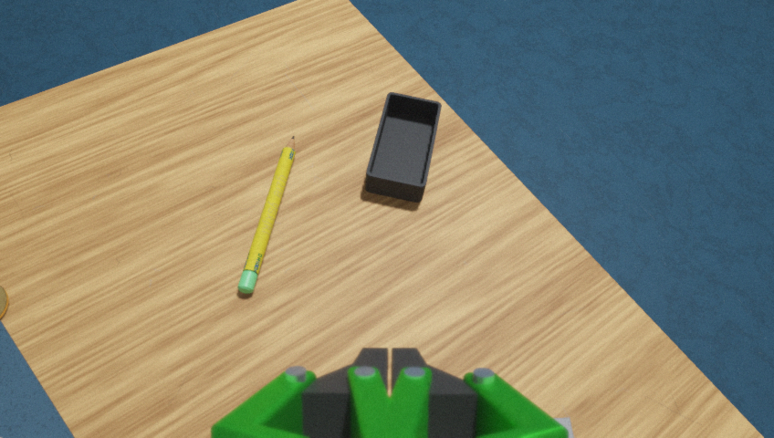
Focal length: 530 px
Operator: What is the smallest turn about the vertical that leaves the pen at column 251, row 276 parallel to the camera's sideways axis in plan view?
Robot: 81 degrees.
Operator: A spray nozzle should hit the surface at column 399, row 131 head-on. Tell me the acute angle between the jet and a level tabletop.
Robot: 90 degrees.
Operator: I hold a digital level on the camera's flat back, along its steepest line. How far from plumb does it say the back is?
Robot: 59 degrees.
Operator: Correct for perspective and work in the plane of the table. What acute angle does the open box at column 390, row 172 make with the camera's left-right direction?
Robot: 79 degrees.
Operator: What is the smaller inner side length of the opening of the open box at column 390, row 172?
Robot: 3.2 cm.
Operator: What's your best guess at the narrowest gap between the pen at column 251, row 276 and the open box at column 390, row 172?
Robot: 4.6 cm.
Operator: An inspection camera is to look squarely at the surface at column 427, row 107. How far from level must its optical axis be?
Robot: 0 degrees.
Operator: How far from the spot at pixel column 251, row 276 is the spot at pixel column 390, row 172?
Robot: 10.5 cm.
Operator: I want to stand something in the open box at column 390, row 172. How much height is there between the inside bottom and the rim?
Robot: 1.5 cm.
